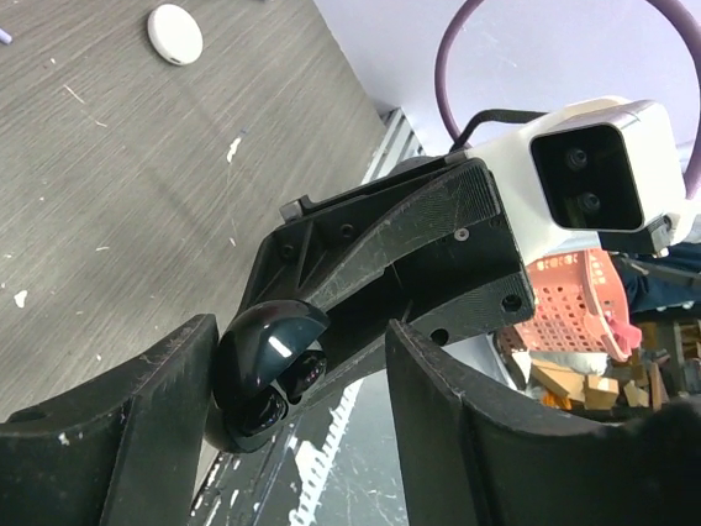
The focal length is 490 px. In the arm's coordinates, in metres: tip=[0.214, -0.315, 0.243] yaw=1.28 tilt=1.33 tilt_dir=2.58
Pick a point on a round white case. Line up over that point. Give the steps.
Round white case: at (174, 35)
Spot straight below the gripper: (299, 324)
Gap right in the picture ≈ 0.054 m (measured in the arm's xy plane; from this camera angle, the point appears left of the landing spot)
Gap up in the picture ≈ 0.288 m
Picture right, in the arm's axes = (cos(yaw), sin(yaw)) = (cos(1.28), sin(1.28)) = (0.287, 0.958)
Picture up, in the arm's axes = (-sin(yaw), cos(yaw)) = (-0.958, 0.287)
Move = gap right * picture right + gap up * picture up = 0.054 * (0.287, 0.958) + 0.288 * (-0.958, 0.287) = (-0.260, 0.134) m
New position = tip + move = (0.214, -0.315) + (-0.260, 0.134) = (-0.046, -0.181) m
Length of the move = sqrt((-0.260)^2 + 0.134^2) = 0.292 m
Lined up to begin with (within 0.02 m)? 0.292 >= 0.02, so no
